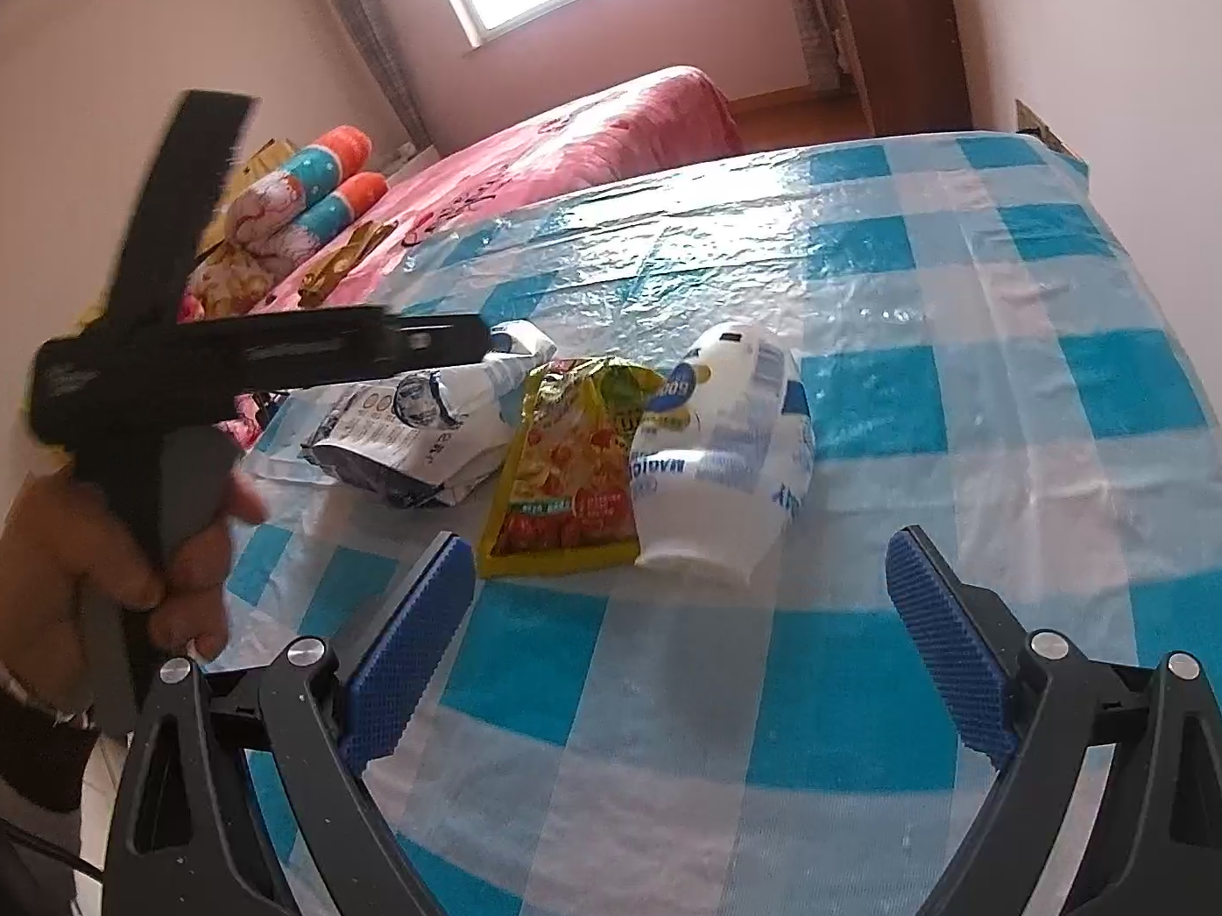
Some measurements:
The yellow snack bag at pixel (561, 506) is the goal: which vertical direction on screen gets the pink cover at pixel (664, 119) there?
Down

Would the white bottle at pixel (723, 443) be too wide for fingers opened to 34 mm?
Yes

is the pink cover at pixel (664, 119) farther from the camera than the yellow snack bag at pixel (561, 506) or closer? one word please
Farther

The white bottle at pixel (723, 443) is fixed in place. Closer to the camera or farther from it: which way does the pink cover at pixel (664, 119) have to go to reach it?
Closer

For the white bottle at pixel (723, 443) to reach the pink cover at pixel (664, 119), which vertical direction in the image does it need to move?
Up

